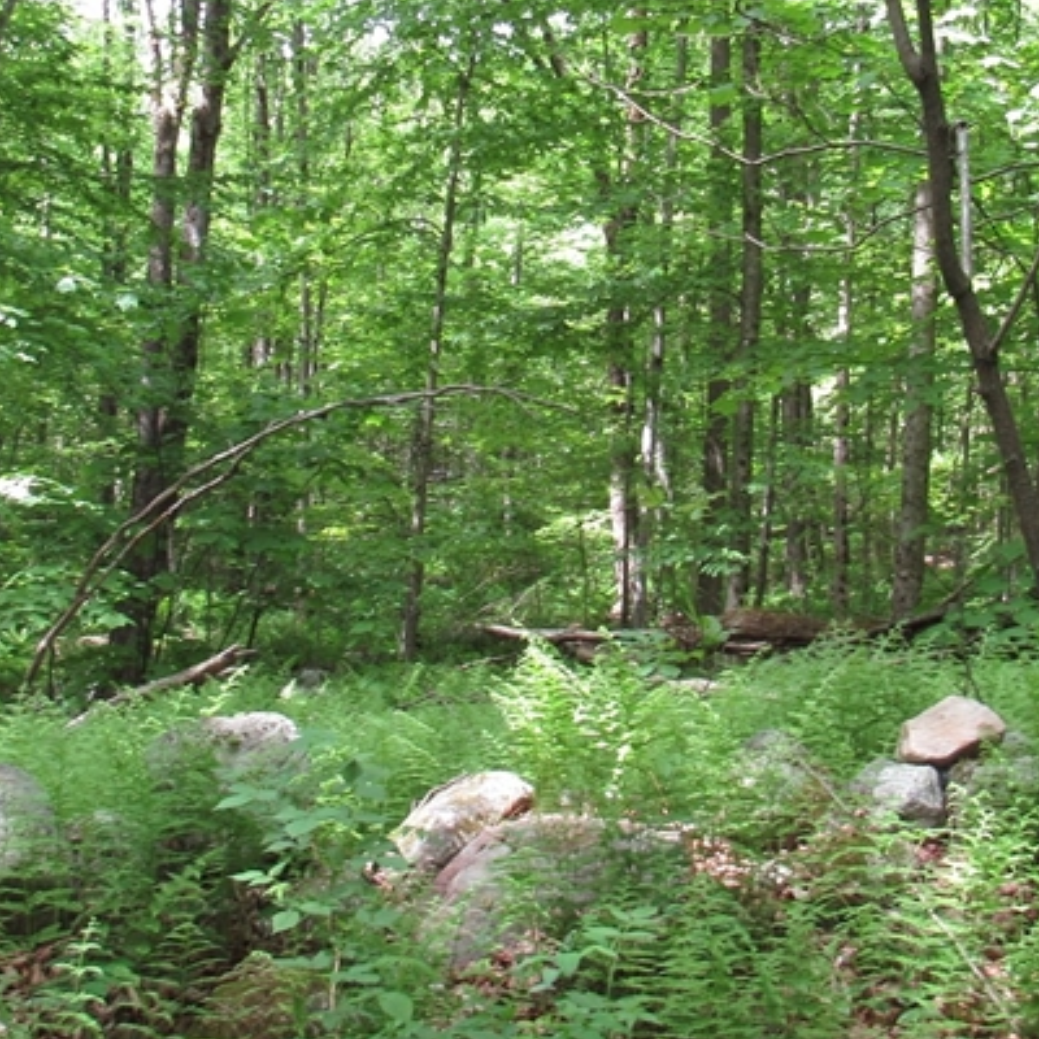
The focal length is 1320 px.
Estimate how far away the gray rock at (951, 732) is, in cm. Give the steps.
Edge pixels: (900, 761), (991, 708)
Physical size ≈ 37.1 cm
Size in the image = √((991 - 900)² + (761 - 708)²) = 105 px
Distance from the camera = focal length × physical size / size in the image = 1320 × 37.1 / 105 = 466.4 cm
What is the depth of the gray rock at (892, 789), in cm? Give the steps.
Edge pixels: (850, 784), (947, 806)
Physical size ≈ 32.4 cm
Size in the image = √((947 - 850)² + (806 - 784)²) = 99 px
Distance from the camera = focal length × physical size / size in the image = 1320 × 32.4 / 99 = 432.0 cm
